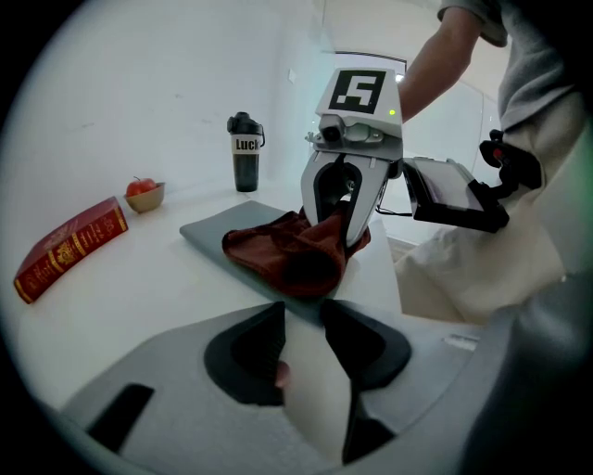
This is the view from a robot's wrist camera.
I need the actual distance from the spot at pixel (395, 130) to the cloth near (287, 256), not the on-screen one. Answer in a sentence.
The straight-line distance between the spot at pixel (395, 130) and the cloth near (287, 256) is 0.16m.
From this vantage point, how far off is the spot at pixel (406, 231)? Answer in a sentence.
The spot at pixel (406, 231) has a depth from the camera of 1.86m.
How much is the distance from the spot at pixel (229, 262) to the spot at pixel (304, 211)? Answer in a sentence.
The spot at pixel (229, 262) and the spot at pixel (304, 211) are 0.11m apart.
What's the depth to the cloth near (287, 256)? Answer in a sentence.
Looking through the camera, the cloth near (287, 256) is about 0.12m away.
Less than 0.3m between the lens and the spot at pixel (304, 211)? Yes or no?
Yes.
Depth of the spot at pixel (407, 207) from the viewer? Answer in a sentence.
The spot at pixel (407, 207) sits 1.69m from the camera.
